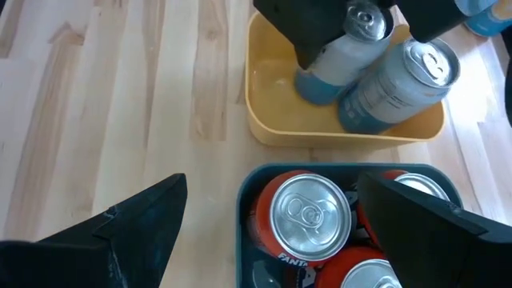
Q1. After mirroring the image left-to-right, which would appear higher, the silver can at <372, 274> or the white-and-blue soda can at <410, 83>?
A1. the white-and-blue soda can

Q2. Which way should the silver can at <372, 274> be pushed to move it toward the nearest side edge of the photo, left or right?
A2. right

Q3. A stop to keep the silver can at <372, 274> from being dragged toward the gripper should go on which side of the silver can at <372, 274>, right or left, in the camera's view?
A3. left

Q4. If a grasp were aimed at the exact centre of this view, on which side of the white-and-blue soda can at <410, 83> would the gripper close, left or right?
A4. left

